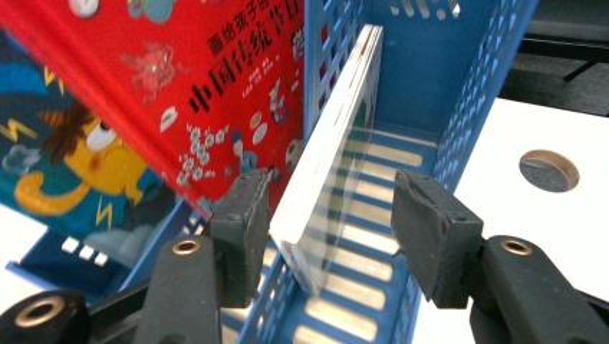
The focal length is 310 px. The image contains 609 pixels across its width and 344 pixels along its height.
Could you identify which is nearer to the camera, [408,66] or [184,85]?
[184,85]

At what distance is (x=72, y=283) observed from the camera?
25.0cm

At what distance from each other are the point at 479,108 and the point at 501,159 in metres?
0.19

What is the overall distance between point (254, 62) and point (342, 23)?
0.06 meters

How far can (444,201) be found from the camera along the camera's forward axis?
7.7cm

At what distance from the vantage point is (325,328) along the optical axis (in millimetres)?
243

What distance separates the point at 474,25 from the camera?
0.21 metres

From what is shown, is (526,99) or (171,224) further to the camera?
(526,99)

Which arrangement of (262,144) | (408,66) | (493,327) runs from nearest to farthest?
(493,327) < (262,144) < (408,66)

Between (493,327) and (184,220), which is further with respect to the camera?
(184,220)

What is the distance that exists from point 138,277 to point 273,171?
120 mm

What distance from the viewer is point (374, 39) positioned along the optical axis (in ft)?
0.73

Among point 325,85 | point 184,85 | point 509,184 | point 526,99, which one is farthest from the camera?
point 526,99

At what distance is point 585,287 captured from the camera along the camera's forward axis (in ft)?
0.78

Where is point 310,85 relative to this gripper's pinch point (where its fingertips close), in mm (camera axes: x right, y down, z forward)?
(-5, -51, 49)

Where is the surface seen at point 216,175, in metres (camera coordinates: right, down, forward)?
(-0.056, 0.003, 0.199)

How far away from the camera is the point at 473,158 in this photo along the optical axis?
1.022 ft

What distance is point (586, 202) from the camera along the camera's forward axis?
10.73 inches

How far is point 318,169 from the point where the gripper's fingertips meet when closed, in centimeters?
6.0

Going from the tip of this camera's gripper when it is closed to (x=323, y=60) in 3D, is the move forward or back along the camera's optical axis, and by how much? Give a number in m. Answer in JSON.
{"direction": "forward", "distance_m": 0.060}

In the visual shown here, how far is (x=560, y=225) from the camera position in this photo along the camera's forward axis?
0.868 feet

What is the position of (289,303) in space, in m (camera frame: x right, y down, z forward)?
(-0.012, 0.105, 0.248)

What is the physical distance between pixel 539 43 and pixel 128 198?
898 millimetres

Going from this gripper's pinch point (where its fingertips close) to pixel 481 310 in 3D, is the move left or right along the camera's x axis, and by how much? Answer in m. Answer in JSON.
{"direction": "right", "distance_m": 0.030}

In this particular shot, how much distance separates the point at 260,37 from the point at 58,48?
0.361ft

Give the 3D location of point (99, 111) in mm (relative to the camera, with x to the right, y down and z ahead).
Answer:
(-91, -27, 138)

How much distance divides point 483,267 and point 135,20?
5.85 inches
